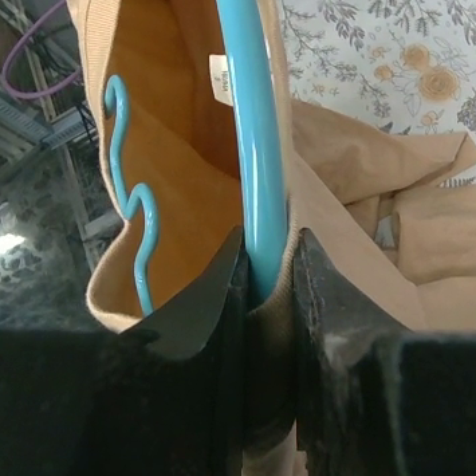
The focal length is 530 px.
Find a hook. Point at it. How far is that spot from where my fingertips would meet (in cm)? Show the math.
Where the fingertips would meet: pixel (273, 229), depth ≈ 14.9 cm
Hook: pixel (117, 105), depth ≈ 19.6 cm
Ahead = object depth - fingertip depth = 19.6 - 14.9 = 4.7 cm
Right of the fingertips ≈ -5.9 cm
Down from the fingertips ≈ -4.1 cm
Straight-line distance = sqrt(ahead^2 + right^2 + down^2) = sqrt(4.7^2 + (-5.9)^2 + (-4.1)^2) = 8.6 cm
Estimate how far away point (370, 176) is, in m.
0.51
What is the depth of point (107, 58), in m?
0.19
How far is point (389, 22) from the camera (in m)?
0.59
